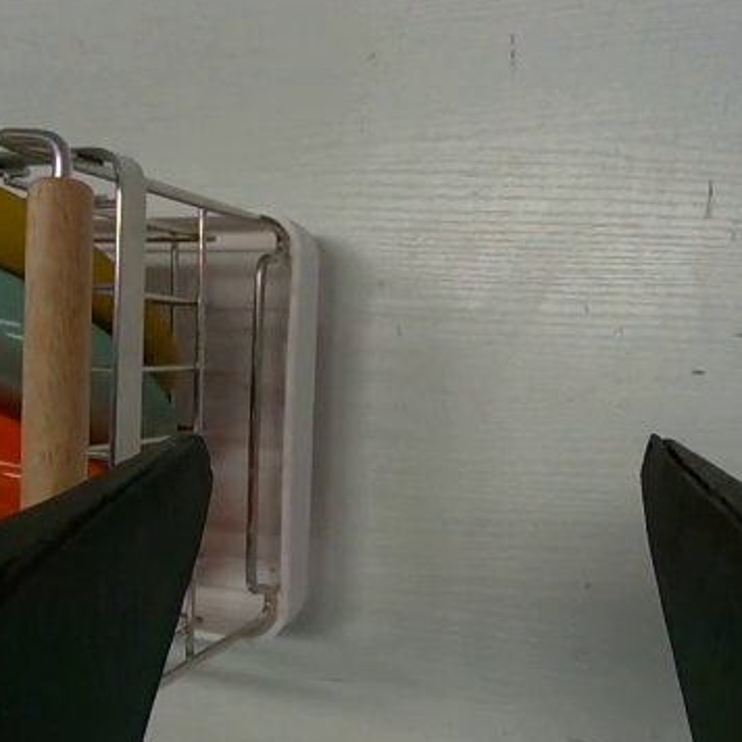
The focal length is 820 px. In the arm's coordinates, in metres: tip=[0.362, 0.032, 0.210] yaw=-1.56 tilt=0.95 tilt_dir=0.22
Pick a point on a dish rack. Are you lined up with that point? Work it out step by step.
Dish rack: pixel (230, 269)
Going straight down, the gripper lands at: (571, 421)
Gap right in the image ≈ -0.146 m
Gap up in the image ≈ 0.064 m
Image right, in the arm's axes = (cos(yaw), sin(yaw)) = (cos(-1.56), sin(-1.56)) = (0.011, -1.000)
Image up, in the arm's axes = (-sin(yaw), cos(yaw)) = (1.000, 0.011)
Move = gap right × image right + gap up × image up = -0.146 × (0.011, -1.000) + 0.064 × (1.000, 0.011) = (0.062, 0.147) m
Goal = tip + move = (0.362, 0.032) + (0.062, 0.147) = (0.424, 0.179) m
Distance to move = √(0.062² + 0.147²) = 0.160 m
Lined up (within 0.02 m)? 0.160 ≥ 0.02, so no
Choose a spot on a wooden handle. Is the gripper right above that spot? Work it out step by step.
Wooden handle: pixel (57, 294)
Going straight down, the gripper lands at: (571, 421)
Gap right in the image ≈ -0.098 m
Gap up in the image ≈ 0.033 m
Image right, in the arm's axes = (cos(yaw), sin(yaw)) = (cos(-1.56), sin(-1.56)) = (0.011, -1.000)
Image up, in the arm's axes = (-sin(yaw), cos(yaw)) = (1.000, 0.011)
Move = gap right × image right + gap up × image up = -0.098 × (0.011, -1.000) + 0.033 × (1.000, 0.011) = (0.032, 0.098) m
Goal = tip + move = (0.362, 0.032) + (0.032, 0.098) = (0.394, 0.130) m
Distance to move = √(0.032² + 0.098²) = 0.103 m
Lined up (within 0.02 m)? 0.103 ≥ 0.02, so no
